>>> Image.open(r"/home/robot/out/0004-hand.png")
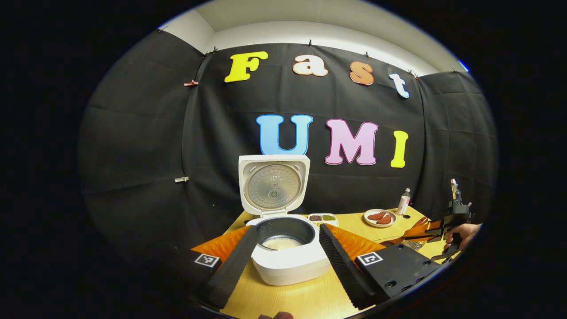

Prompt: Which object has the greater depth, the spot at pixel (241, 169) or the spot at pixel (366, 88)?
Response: The spot at pixel (366, 88)

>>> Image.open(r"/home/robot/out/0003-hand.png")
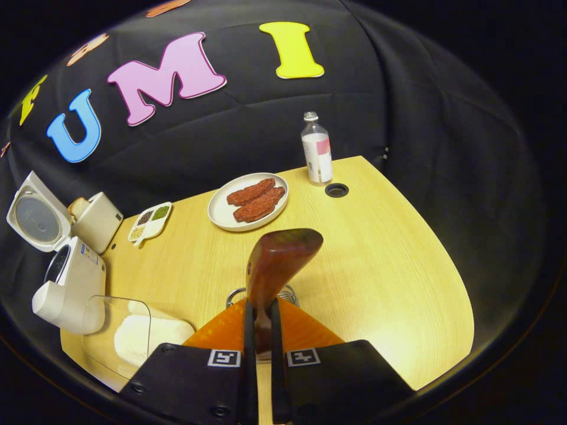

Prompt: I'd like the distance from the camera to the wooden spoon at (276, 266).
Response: 90 mm

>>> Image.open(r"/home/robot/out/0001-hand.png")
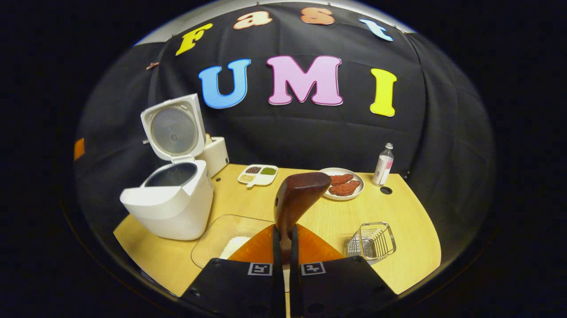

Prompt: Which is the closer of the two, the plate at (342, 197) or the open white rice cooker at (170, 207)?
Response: The open white rice cooker

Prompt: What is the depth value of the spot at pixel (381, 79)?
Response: 472 mm

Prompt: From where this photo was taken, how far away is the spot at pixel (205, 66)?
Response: 538 mm

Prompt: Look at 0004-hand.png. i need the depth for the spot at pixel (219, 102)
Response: 788 mm

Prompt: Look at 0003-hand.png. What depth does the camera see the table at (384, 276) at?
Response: 244 mm

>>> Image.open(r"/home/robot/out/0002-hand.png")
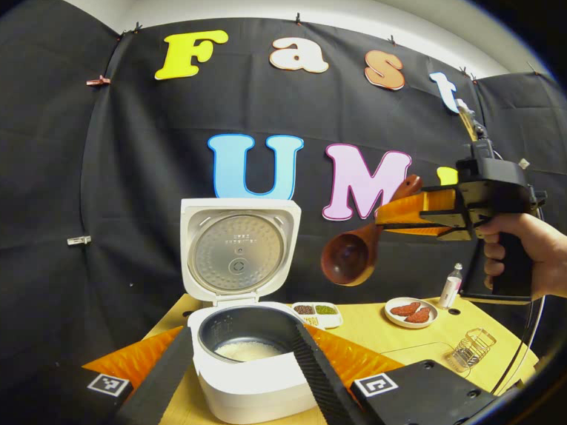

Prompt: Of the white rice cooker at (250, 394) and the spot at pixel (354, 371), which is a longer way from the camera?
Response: The white rice cooker at (250, 394)

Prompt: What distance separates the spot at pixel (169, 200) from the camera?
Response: 778 mm

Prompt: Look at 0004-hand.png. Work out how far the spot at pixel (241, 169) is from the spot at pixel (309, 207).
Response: 621 mm

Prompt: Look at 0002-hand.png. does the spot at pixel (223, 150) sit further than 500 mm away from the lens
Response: Yep

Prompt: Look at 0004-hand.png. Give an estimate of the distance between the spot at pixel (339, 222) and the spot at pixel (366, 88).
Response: 977 mm

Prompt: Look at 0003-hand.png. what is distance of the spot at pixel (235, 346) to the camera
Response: 67 mm

